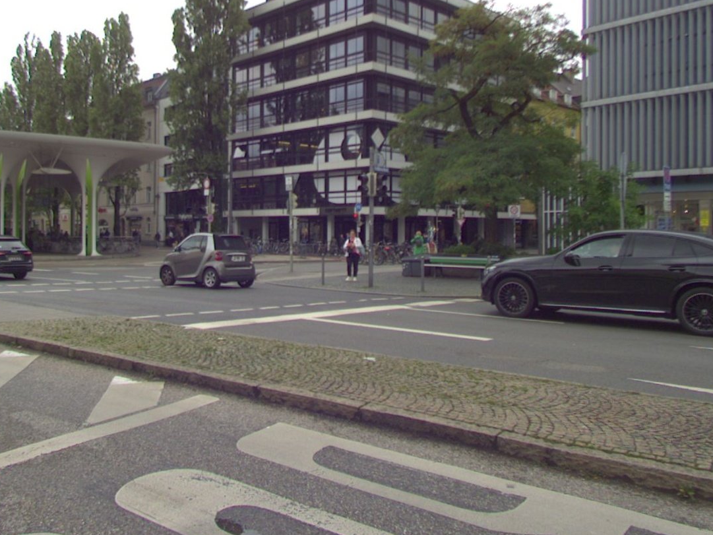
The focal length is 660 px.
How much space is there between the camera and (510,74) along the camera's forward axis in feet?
66.1

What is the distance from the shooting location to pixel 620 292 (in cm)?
1141

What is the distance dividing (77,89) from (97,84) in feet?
25.5

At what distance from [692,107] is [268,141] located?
34961 mm

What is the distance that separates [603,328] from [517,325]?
1.31 meters

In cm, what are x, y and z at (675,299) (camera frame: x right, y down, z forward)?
(477, 44, 1098)

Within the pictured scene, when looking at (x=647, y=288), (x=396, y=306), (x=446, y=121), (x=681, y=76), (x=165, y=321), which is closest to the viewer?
(x=165, y=321)

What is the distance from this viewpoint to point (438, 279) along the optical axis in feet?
74.7

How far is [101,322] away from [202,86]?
4819cm

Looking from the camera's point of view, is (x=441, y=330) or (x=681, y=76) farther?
(x=681, y=76)

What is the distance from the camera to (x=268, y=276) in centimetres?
1821

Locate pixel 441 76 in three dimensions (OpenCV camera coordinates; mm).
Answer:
(2838, -6344, 22687)

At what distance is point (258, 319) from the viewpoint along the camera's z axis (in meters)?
11.3

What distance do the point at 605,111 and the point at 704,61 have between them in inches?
192

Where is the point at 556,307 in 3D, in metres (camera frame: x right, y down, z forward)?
(3.33, 0.63, 11.97)

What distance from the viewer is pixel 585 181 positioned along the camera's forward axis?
23924 mm

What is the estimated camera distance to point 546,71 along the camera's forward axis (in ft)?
70.2

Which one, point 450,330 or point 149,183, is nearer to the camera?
point 450,330

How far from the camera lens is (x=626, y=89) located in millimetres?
36521

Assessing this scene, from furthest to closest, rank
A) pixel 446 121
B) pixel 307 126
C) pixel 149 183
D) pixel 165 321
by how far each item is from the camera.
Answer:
pixel 149 183 → pixel 307 126 → pixel 446 121 → pixel 165 321

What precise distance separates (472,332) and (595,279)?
2538 mm

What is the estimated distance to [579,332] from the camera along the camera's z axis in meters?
10.7

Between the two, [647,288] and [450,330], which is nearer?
[450,330]
